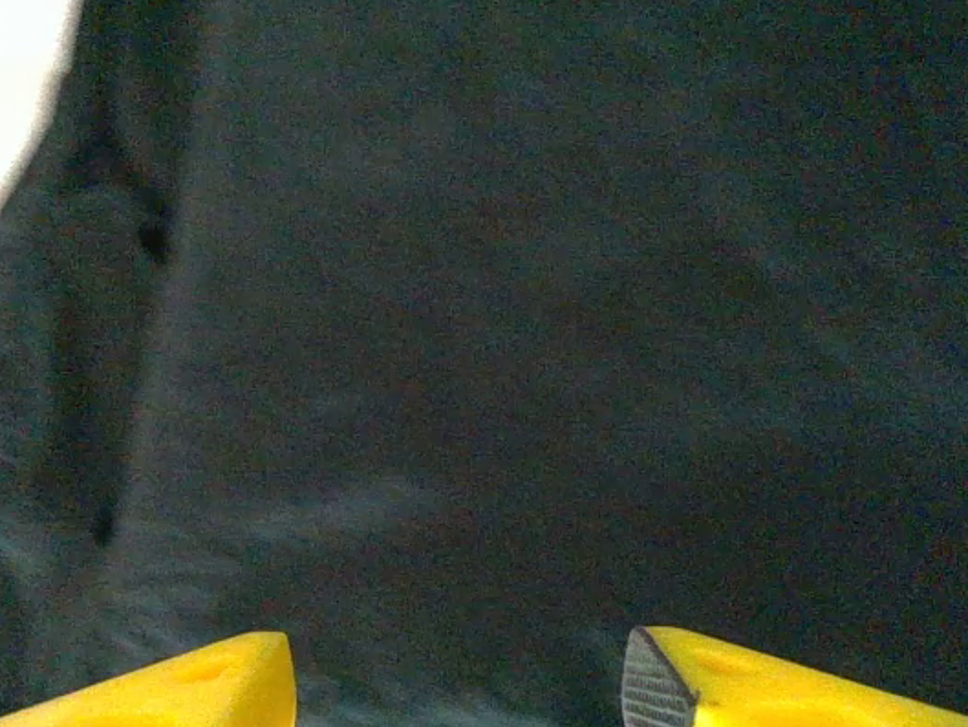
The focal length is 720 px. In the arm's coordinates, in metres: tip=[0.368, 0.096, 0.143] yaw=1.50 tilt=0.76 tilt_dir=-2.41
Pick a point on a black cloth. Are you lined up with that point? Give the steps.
Black cloth: pixel (564, 284)
Spot straight below the gripper: (716, 538)
Gap right in the image ≈ -0.043 m
Gap up in the image ≈ 0.075 m
Image right, in the arm's axes = (cos(yaw), sin(yaw)) = (cos(1.50), sin(1.50)) = (0.071, 0.997)
Image up, in the arm's axes = (-sin(yaw), cos(yaw)) = (-0.997, 0.071)
Move = gap right × image right + gap up × image up = -0.043 × (0.071, 0.997) + 0.075 × (-0.997, 0.071) = (-0.078, -0.038) m
New position = tip + move = (0.368, 0.096) + (-0.078, -0.038) = (0.290, 0.058) m
Distance to move = √((-0.078)² + (-0.038)²) = 0.087 m
Lined up (within 0.02 m)? 0.087 ≥ 0.02, so no
